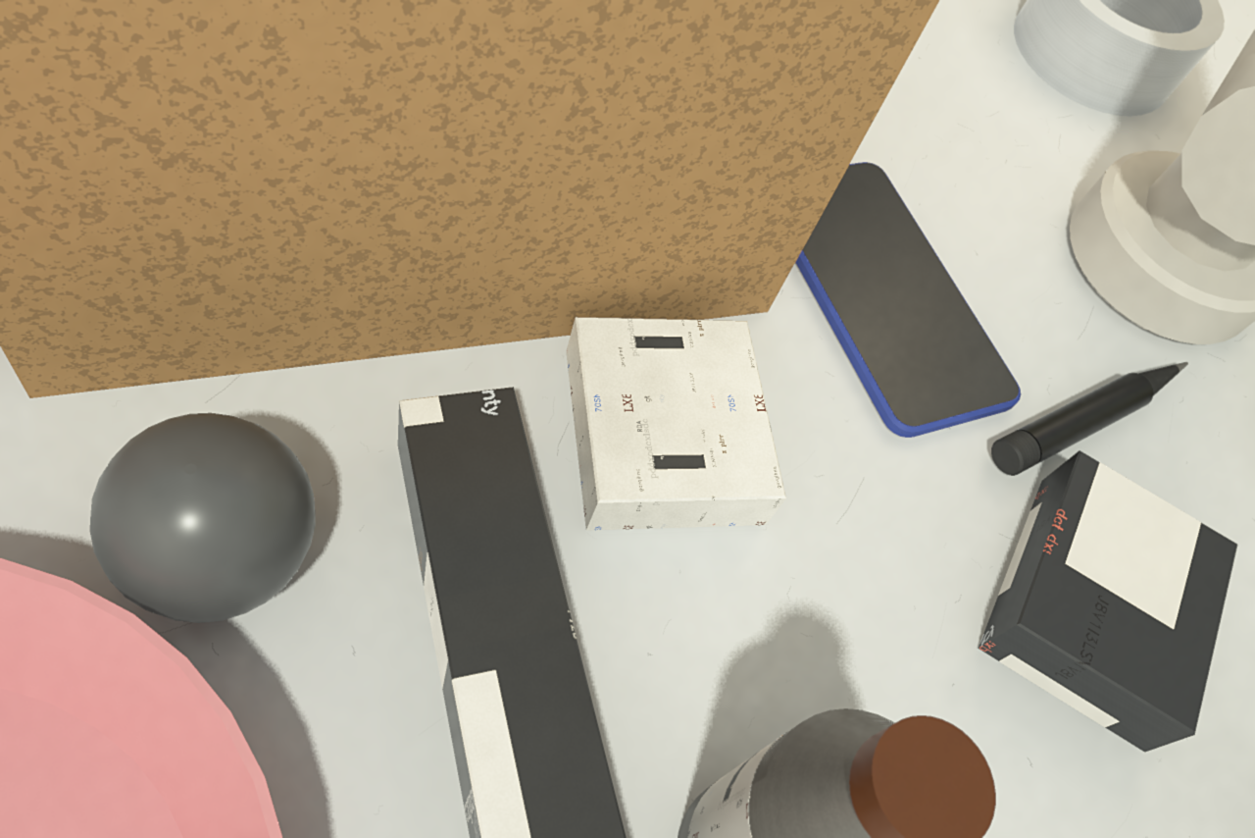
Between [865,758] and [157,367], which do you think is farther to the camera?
[157,367]

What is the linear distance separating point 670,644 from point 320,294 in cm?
17.9

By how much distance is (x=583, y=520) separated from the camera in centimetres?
38.8

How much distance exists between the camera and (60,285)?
1.052 feet

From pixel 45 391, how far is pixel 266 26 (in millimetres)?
182

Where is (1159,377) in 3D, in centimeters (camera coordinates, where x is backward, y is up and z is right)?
(-47.2, 2.0, 25.0)

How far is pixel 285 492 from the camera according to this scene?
311 mm

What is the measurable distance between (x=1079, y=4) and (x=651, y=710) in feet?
1.507

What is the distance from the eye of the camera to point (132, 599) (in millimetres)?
305

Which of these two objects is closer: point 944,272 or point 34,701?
point 34,701

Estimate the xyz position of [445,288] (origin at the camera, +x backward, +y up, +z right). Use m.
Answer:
(-0.378, 0.049, -0.068)

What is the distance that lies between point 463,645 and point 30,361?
0.182 metres

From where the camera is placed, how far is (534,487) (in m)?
0.351

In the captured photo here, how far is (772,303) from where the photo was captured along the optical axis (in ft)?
1.492

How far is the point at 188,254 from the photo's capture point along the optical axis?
325mm

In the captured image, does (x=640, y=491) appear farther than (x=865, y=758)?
Yes

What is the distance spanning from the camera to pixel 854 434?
436mm
